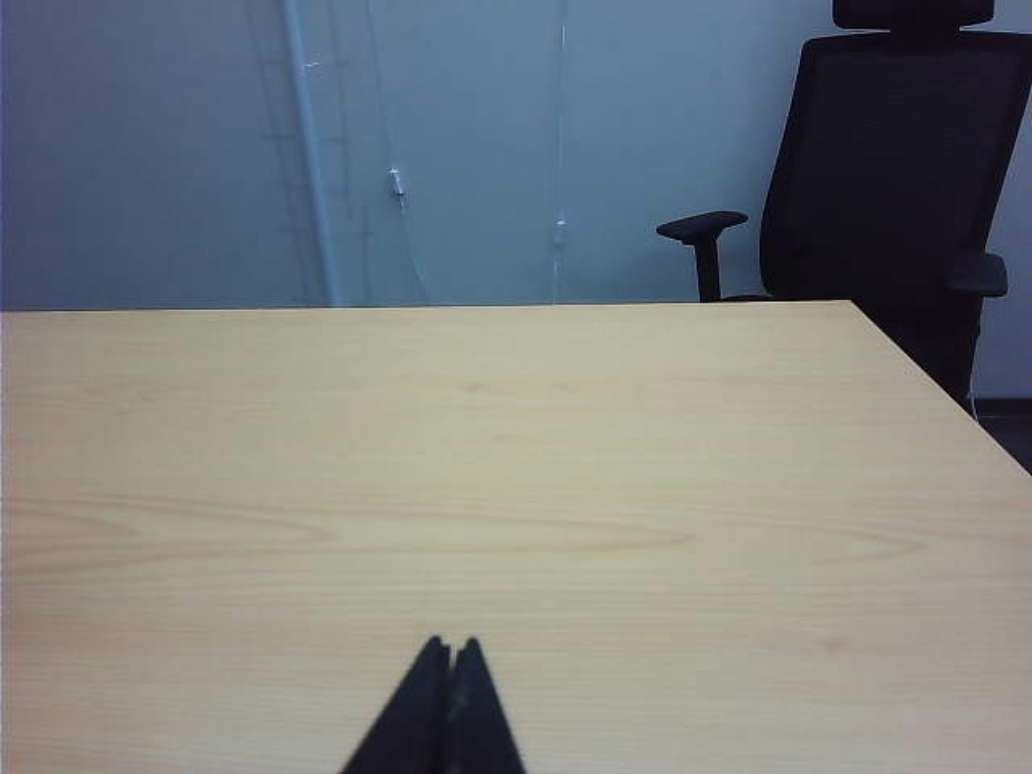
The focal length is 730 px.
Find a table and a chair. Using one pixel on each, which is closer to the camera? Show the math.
Table: pixel (486, 486), depth ≈ 44.1 cm
Chair: pixel (895, 179), depth ≈ 144.2 cm
Comparison: 44.1 < 144.2
Closer: table
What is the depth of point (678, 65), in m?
1.688
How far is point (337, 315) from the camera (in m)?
0.735
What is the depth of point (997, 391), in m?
2.037
